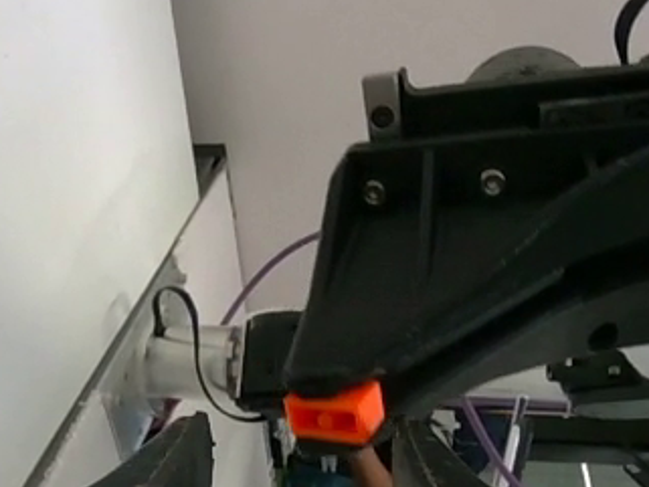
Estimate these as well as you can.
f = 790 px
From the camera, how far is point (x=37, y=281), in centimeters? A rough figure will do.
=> 52
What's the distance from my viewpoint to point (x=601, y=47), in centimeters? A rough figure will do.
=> 82
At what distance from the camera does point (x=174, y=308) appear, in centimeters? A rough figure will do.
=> 73
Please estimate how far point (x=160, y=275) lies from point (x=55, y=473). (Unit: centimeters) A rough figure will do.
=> 25
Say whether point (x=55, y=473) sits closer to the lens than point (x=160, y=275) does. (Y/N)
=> Y
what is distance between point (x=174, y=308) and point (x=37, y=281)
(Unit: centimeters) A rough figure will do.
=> 22
